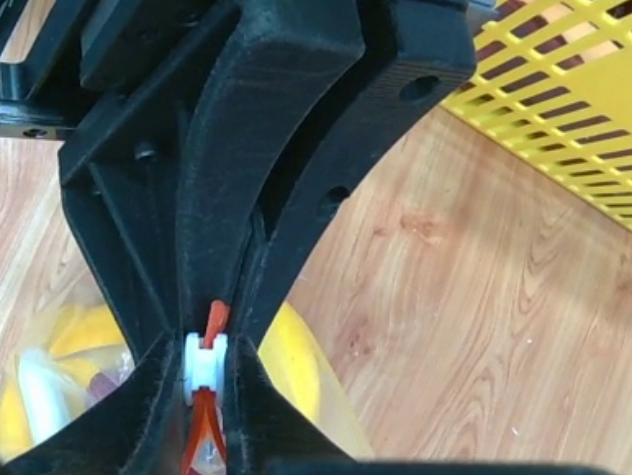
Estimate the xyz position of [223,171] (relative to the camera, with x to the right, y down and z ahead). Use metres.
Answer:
(-0.018, -0.012, 0.119)

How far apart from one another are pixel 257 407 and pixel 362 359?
0.328m

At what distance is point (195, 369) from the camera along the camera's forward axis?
0.437 feet

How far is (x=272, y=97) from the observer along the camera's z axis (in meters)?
0.108

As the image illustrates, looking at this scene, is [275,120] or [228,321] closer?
[275,120]

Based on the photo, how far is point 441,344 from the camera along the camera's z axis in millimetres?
441

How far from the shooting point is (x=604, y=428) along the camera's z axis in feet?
1.603

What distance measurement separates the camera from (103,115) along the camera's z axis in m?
0.141

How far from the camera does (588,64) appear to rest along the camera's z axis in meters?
0.325

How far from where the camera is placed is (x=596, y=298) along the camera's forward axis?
493 mm

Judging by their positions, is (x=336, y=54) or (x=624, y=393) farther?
(x=624, y=393)

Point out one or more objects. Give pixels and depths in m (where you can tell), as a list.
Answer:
- orange-red zipper [197, 436]
- wooden counter [485, 320]: 0.456 m
- small white slider [203, 364]: 0.134 m
- clear zip-top bag [43, 410]

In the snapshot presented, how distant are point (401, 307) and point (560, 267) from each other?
5.17 inches

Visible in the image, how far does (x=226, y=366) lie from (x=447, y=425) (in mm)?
352

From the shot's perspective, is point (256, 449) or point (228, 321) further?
point (228, 321)

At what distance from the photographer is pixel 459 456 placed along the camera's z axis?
1.446ft

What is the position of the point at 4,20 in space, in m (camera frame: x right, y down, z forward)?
(-0.178, -0.124, 0.348)

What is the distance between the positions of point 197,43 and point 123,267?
79mm
